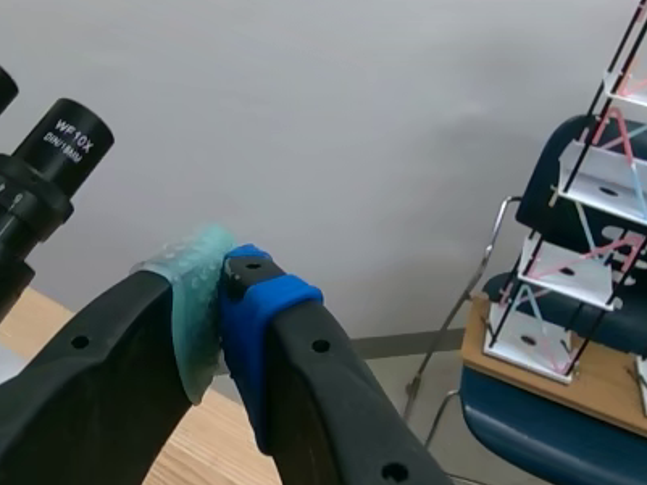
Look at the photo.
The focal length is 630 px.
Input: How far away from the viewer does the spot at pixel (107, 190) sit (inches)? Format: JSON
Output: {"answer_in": 45.1}
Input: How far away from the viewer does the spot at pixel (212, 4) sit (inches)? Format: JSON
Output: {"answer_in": 39.9}
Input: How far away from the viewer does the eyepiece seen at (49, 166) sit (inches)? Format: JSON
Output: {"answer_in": 9.2}
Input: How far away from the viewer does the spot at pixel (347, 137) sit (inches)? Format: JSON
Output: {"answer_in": 49.6}
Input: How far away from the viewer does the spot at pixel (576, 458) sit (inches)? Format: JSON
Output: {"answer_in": 39.9}
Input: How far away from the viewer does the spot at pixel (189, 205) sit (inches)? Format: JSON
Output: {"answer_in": 48.4}
